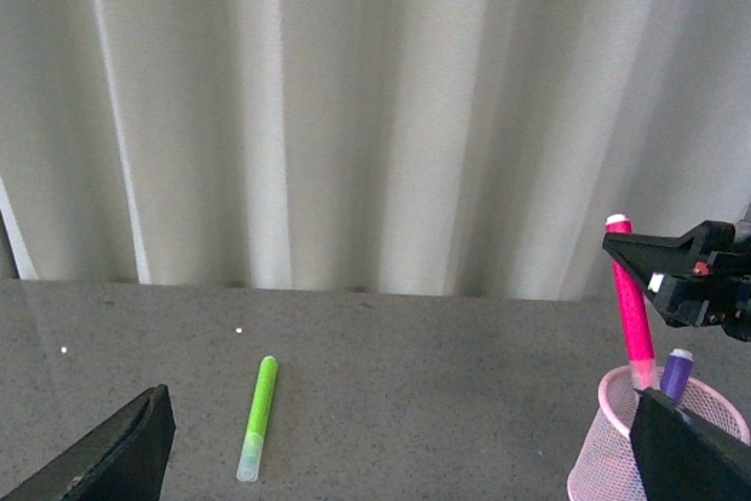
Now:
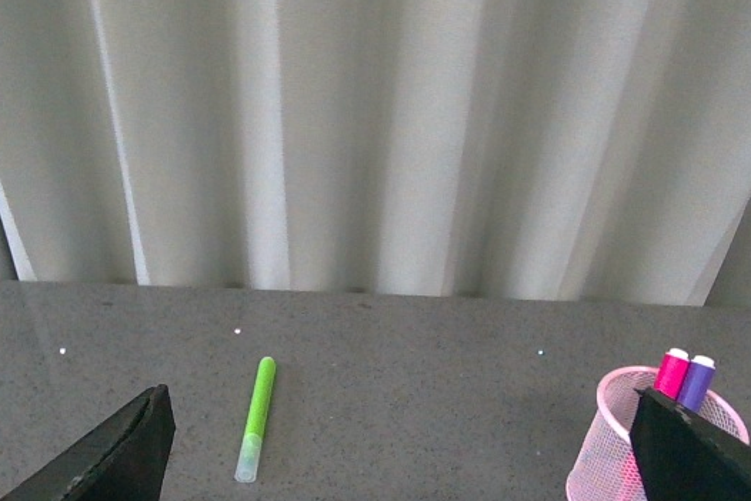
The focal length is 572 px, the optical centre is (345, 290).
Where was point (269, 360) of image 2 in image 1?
[270, 359]
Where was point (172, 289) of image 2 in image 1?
[173, 288]
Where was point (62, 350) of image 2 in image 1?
[63, 349]
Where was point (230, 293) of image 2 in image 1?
[232, 292]
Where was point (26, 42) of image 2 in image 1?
[28, 40]
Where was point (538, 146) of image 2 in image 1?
[541, 145]
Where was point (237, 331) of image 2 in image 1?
[239, 331]
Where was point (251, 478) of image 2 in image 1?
[253, 478]
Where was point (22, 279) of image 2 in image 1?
[23, 277]
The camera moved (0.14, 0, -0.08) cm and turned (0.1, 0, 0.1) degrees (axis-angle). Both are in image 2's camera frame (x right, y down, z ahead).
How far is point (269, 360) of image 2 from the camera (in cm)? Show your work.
Same point in image 1: (270, 359)
Lens distortion: small
Without the rotation = (270, 359) rotated by (-0.1, 0, -0.1) degrees = (270, 360)
Shift in x = 270 − 269 = 1 px, too small to triangulate
Depth by eye ≈ 53.0 cm
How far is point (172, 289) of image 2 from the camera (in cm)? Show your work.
Same point in image 1: (173, 288)
Lens distortion: small
Without the rotation = (173, 288) rotated by (-0.1, 0, -0.1) degrees = (173, 289)
Shift in x = 173 − 172 = 1 px, too small to triangulate
Depth by eye ≈ 64.9 cm
